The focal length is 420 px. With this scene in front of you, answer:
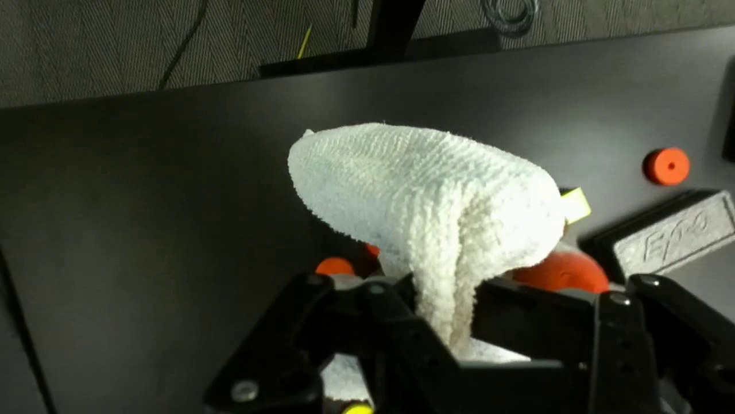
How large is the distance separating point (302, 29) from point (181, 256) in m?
0.895

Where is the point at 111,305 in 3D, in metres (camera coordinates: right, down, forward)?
(-0.241, 0.090, 0.394)

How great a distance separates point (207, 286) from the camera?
1.310ft

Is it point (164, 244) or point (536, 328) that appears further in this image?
point (164, 244)

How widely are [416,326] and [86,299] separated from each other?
0.408 meters

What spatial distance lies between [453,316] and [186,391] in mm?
364

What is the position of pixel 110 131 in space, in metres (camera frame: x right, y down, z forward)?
(-0.238, -0.071, 0.387)

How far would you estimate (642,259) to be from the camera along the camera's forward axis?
1.338ft

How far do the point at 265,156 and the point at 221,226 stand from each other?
0.078 m

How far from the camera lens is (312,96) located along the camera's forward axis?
397 millimetres

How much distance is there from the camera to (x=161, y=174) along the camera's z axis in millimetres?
392

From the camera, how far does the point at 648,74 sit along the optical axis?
0.414 metres

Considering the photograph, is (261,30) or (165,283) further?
(261,30)

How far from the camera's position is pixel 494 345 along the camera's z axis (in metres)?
0.137

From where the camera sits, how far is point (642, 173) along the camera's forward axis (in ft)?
1.369

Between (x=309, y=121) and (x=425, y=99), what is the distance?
11.2 cm

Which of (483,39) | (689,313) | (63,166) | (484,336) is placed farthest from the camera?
(483,39)

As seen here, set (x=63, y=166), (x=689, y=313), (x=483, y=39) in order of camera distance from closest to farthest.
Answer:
(x=689, y=313) < (x=63, y=166) < (x=483, y=39)

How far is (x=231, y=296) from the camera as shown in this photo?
1.314ft

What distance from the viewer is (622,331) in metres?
0.093

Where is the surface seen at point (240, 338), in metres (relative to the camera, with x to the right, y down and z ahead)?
(-0.123, 0.124, 0.402)

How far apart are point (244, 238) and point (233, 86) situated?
0.465ft
